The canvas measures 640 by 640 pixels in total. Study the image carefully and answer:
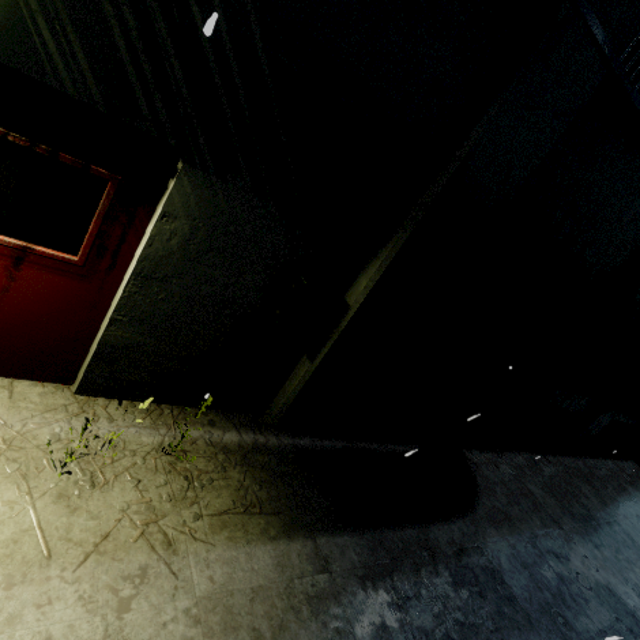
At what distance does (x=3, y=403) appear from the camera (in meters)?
3.55

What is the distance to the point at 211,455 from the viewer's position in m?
4.27

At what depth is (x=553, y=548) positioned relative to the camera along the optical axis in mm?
6336

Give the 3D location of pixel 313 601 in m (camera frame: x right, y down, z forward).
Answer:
(-0.04, 2.27, 3.62)

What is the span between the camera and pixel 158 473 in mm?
3797

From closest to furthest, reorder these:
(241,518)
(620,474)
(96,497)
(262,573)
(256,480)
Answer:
(96,497) < (262,573) < (241,518) < (256,480) < (620,474)

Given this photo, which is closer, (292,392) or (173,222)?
(173,222)

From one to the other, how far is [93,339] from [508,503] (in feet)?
20.4

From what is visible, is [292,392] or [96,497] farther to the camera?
[292,392]

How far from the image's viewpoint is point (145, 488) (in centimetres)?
362

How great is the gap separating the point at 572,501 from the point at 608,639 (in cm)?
420

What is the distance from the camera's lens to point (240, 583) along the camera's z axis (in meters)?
3.41

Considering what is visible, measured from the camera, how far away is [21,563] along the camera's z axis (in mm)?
2774

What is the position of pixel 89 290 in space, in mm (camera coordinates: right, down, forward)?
(-1847, -243, 3557)

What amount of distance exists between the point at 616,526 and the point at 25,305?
1009 centimetres

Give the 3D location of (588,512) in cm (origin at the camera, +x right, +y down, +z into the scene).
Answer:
(501, 357, 806)

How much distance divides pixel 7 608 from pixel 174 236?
251cm

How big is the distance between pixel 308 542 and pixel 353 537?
57 cm

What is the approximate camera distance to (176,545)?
11.1 ft

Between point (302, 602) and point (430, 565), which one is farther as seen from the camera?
point (430, 565)

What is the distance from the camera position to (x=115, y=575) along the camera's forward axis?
2.99 metres

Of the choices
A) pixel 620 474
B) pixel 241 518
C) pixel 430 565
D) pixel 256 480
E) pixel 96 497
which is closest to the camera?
pixel 96 497

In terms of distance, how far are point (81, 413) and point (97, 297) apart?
3.43 ft
